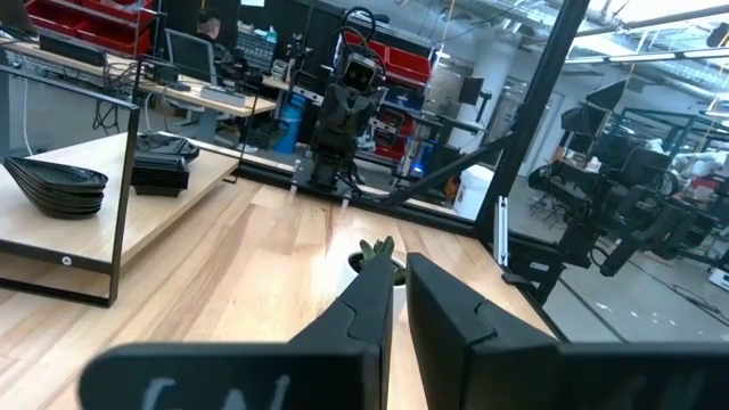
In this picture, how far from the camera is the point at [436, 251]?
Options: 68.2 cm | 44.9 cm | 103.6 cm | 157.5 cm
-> 68.2 cm
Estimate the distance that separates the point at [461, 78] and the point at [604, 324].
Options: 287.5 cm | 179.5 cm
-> 287.5 cm
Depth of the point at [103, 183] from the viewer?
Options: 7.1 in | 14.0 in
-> 14.0 in
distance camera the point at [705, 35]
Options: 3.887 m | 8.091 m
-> 3.887 m
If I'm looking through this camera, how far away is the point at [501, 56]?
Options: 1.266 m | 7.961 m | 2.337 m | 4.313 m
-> 4.313 m
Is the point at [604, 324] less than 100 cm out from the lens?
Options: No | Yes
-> No
